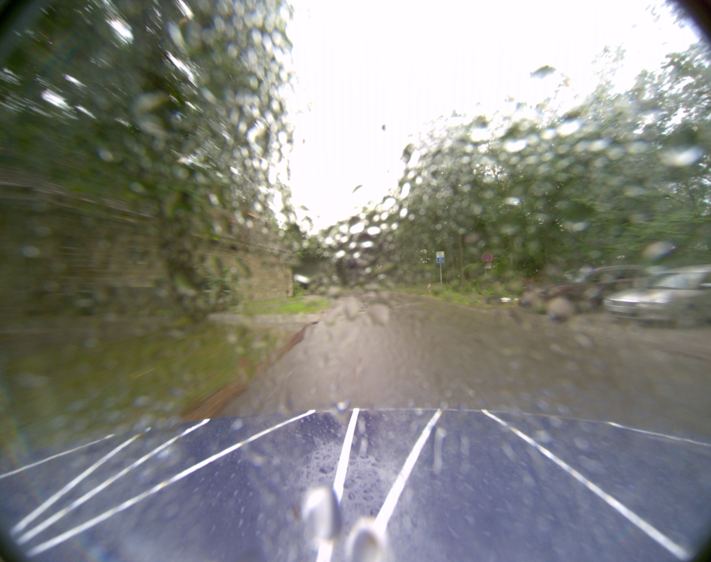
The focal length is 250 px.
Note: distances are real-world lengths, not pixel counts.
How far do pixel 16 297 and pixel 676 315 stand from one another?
63.6ft

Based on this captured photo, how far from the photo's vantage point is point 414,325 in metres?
9.27

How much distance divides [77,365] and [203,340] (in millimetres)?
1980

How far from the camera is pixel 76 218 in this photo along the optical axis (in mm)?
9348

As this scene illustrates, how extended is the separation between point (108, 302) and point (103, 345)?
537cm

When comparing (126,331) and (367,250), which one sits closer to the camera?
(126,331)

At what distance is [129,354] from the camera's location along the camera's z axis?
4879 millimetres

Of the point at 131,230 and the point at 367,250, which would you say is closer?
the point at 131,230

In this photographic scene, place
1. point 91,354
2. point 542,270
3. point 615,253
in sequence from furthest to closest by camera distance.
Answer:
point 542,270 > point 615,253 > point 91,354

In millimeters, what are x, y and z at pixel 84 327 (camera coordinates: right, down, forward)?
(-8780, 1396, 8054)

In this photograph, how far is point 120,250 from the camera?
1095 centimetres

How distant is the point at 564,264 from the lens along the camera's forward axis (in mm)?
17211

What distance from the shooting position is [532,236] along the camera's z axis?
743 inches

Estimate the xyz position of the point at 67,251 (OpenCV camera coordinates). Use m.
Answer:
(-10.78, -1.19, 9.32)

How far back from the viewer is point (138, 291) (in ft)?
35.8

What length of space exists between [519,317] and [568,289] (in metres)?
1.91

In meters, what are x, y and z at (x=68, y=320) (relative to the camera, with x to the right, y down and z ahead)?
(-10.26, 1.29, 8.88)

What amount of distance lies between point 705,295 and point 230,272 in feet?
66.6

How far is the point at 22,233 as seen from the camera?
8.31m

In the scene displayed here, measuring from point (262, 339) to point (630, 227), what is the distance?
23352 mm

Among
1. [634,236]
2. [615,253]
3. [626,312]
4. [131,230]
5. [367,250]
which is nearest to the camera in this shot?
[626,312]

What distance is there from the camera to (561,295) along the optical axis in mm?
9169

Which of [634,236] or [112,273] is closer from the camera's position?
[112,273]
